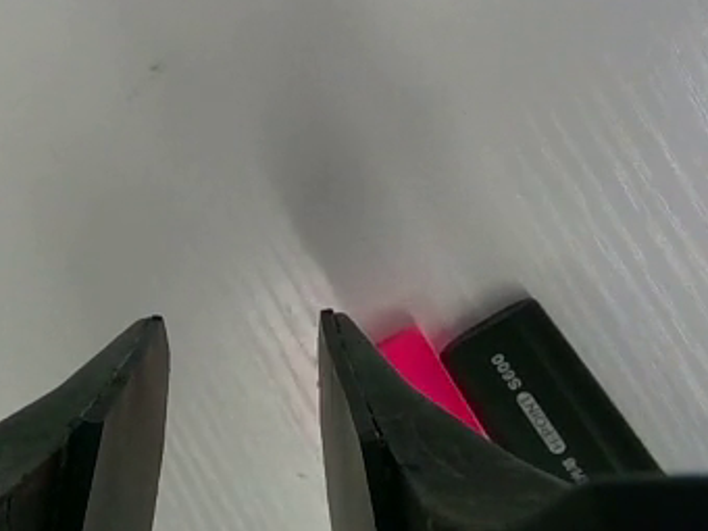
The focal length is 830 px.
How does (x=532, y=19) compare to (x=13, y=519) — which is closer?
(x=13, y=519)

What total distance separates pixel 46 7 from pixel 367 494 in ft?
0.529

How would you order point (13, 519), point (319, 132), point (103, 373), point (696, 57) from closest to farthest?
point (13, 519), point (103, 373), point (696, 57), point (319, 132)

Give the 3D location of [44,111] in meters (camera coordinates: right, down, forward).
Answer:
(-0.077, -0.038, 0.197)

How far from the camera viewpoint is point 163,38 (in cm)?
18.5

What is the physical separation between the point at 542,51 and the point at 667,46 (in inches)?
0.90

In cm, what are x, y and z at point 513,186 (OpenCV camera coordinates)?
(3.3, -1.7, 17.4)

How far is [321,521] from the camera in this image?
20.4cm

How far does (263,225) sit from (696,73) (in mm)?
94

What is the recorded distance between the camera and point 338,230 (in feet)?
0.609

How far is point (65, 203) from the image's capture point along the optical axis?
0.201 m

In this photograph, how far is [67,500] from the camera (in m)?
0.076

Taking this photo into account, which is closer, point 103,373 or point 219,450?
point 103,373

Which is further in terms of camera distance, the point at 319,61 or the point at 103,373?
the point at 319,61

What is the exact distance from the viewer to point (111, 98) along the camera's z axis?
0.191 m

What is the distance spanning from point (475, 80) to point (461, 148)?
14mm

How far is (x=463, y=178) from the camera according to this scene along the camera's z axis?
17.6 cm

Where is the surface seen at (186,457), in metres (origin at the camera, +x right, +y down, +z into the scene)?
(-0.043, 0.049, 0.210)

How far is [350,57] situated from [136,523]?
0.107m

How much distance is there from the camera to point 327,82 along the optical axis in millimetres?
178

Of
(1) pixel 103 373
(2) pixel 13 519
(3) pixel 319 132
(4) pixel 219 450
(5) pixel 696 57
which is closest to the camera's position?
(2) pixel 13 519

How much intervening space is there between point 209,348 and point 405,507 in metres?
0.139

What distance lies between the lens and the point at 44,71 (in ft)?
0.637
